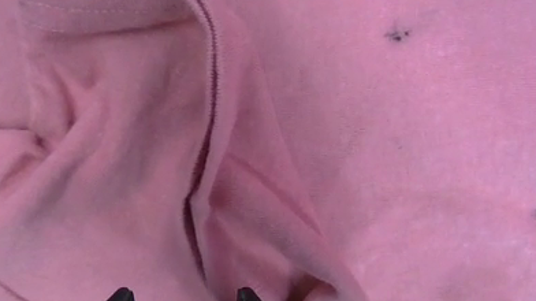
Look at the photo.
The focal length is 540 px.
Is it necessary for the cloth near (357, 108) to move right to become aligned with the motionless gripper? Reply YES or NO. NO.
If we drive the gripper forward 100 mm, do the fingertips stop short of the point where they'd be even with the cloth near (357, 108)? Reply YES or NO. NO.
